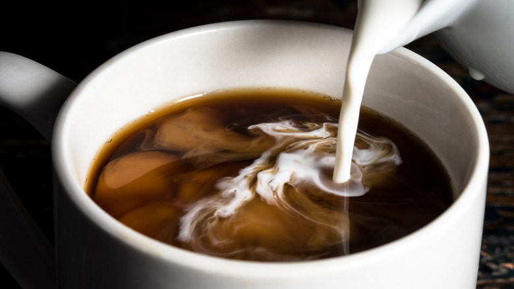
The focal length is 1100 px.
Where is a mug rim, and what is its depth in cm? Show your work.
Pixel: (239, 264)
Endpoints: (61, 185), (486, 175)
Apparent span = √((486 − 61)² + (185 − 175)²) = 425 px
Physical span ≈ 8.3 cm
Depth = focal length × physical span / apparent span = 1100 × 8.3 / 425 = 21.5 cm
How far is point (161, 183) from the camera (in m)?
0.271
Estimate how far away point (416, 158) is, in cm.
28.1
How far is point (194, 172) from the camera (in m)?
0.275
